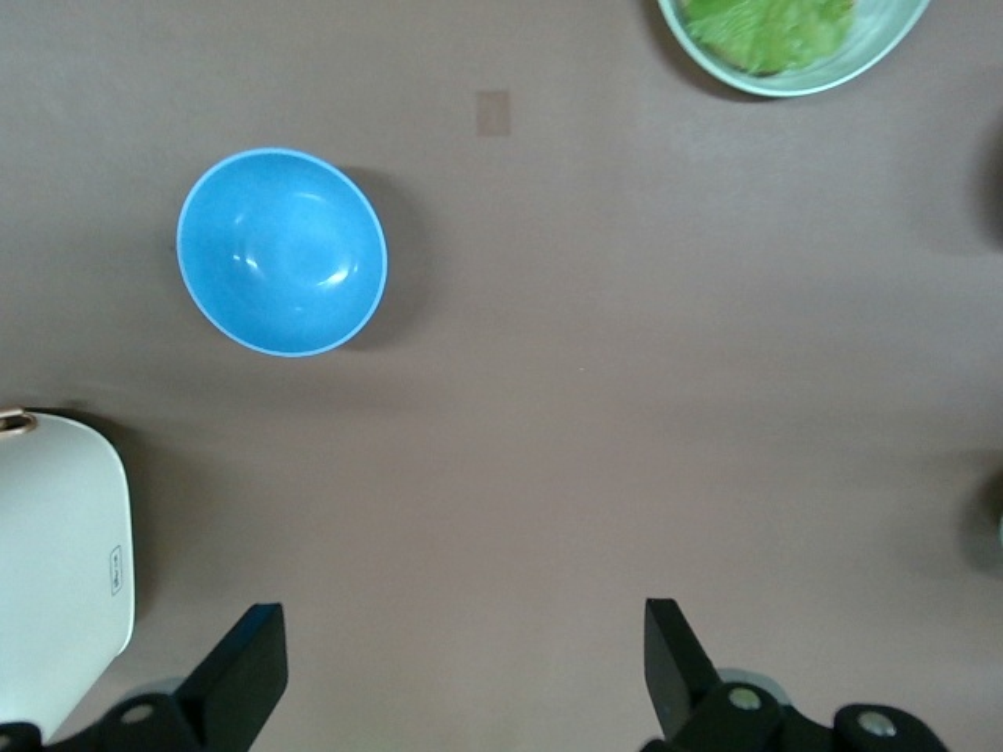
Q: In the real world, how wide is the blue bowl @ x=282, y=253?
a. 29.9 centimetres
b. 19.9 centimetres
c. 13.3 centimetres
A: c
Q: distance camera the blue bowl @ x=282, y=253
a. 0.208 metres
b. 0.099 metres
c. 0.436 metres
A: c
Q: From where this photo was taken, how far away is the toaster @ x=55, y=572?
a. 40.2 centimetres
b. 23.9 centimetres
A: a
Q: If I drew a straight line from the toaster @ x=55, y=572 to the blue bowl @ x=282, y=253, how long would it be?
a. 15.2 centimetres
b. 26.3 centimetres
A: b
